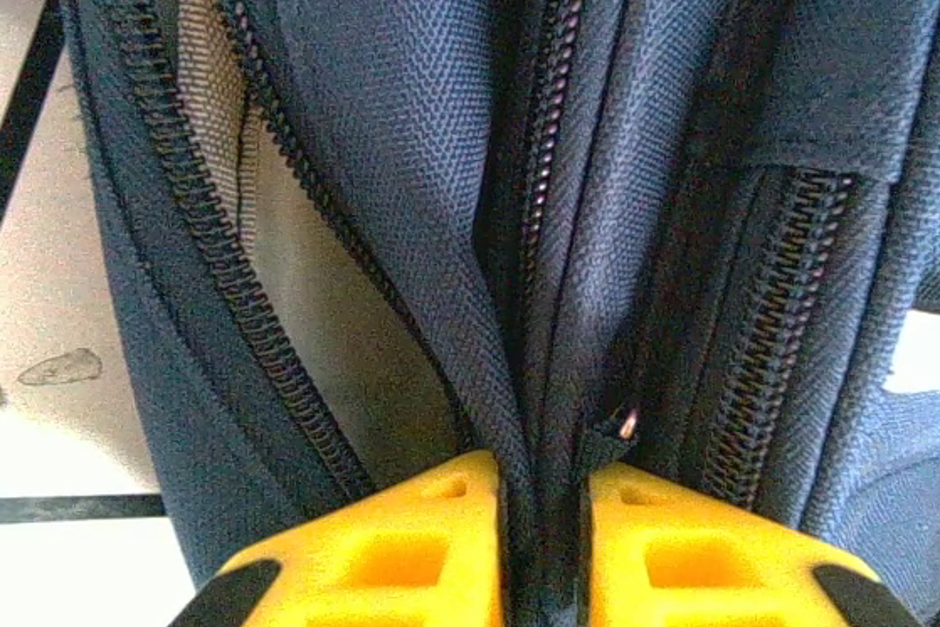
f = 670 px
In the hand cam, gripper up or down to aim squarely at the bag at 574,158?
Up.
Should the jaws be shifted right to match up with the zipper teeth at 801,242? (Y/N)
Y.
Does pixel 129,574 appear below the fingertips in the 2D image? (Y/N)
Y.
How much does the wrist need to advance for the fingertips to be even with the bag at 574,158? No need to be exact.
9 millimetres.
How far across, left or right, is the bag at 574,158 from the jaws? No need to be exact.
3 millimetres right.
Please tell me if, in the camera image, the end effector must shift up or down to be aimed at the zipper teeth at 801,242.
Up.
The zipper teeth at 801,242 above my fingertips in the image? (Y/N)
Y.
